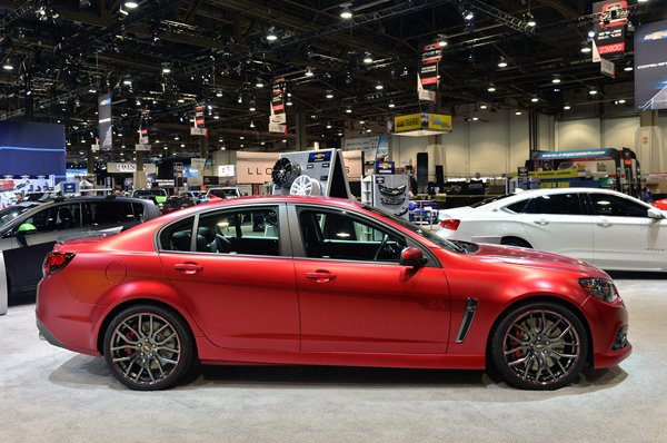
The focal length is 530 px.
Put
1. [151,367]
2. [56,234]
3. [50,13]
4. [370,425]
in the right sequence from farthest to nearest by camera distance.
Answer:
[50,13]
[56,234]
[151,367]
[370,425]

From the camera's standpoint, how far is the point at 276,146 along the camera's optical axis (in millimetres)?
54719

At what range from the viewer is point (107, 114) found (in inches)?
765

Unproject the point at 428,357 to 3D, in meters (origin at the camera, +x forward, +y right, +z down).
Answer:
(3.69, 0.66, 0.94)

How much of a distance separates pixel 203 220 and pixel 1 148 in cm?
2013

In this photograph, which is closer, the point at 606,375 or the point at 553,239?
the point at 606,375

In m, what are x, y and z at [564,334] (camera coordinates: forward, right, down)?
(3.70, 1.60, 0.78)

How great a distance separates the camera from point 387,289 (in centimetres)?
366

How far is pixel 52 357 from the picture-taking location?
4.84 metres

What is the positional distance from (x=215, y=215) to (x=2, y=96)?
31013 mm

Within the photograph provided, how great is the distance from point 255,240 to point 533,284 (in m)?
2.06

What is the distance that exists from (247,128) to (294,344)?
4289 centimetres

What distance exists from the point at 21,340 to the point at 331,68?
63.1 feet

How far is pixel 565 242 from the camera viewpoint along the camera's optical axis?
7.78 metres

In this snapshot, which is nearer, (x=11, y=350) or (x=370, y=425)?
(x=370, y=425)

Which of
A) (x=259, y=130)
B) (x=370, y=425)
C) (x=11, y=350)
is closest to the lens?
(x=370, y=425)

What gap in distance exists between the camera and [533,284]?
12.0ft

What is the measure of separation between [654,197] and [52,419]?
2744cm

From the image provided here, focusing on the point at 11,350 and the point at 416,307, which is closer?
the point at 416,307

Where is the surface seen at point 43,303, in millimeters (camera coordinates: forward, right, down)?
(4023, -2179, 615)

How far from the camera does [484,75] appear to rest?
27141mm

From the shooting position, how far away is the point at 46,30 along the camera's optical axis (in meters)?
18.3

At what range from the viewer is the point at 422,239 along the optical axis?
12.5 ft
